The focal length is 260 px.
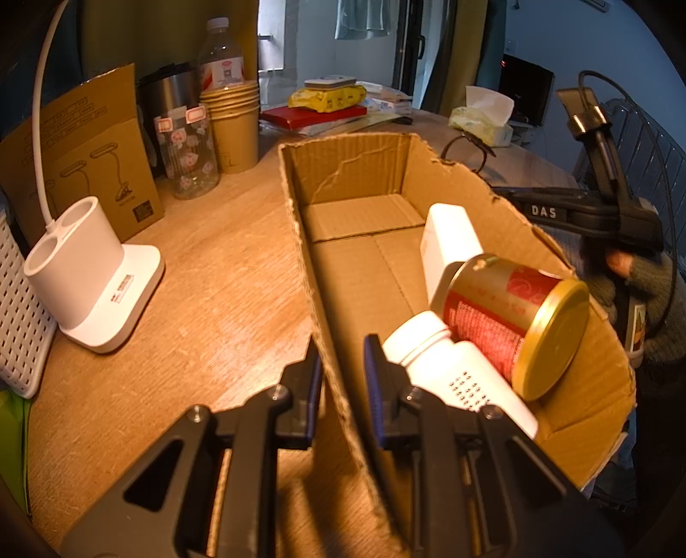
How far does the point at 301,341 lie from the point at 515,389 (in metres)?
0.12

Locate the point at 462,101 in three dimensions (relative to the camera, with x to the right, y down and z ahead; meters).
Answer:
(0.533, -0.766, 0.869)

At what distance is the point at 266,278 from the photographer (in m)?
0.18

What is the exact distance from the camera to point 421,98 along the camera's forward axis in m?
0.98

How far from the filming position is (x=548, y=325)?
7.5 cm

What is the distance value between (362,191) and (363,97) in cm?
31.7

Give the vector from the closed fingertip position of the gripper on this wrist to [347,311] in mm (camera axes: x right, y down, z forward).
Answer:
(4, -13, 33)

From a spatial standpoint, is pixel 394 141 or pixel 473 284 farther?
pixel 394 141

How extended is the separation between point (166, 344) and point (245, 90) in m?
0.27

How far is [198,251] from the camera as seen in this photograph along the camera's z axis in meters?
0.20

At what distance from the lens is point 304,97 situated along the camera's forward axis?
376mm

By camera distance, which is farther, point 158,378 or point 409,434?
point 158,378

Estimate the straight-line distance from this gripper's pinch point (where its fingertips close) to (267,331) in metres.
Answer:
0.05

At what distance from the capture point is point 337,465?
10.3 centimetres

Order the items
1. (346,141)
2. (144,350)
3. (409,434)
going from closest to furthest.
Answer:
(409,434) < (144,350) < (346,141)

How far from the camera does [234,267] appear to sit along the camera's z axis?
18.7 centimetres

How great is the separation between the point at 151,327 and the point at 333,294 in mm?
131

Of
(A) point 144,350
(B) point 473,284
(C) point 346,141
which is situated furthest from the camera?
(C) point 346,141

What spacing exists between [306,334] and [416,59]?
124.3cm

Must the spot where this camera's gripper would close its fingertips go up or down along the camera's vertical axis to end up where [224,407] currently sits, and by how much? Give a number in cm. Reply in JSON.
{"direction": "down", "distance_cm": 3.5}

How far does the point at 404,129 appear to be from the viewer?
1.446 ft

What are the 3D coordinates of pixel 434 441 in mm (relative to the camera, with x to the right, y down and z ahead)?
(25, 44, 56)

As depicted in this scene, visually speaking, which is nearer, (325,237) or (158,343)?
(158,343)

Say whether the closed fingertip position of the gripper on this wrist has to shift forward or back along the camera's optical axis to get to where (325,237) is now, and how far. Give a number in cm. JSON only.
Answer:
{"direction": "forward", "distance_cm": 7.6}

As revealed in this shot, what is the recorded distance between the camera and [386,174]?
0.770 ft

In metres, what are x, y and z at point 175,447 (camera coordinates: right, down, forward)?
(-0.046, 0.048, 0.051)

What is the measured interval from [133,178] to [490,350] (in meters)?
0.31
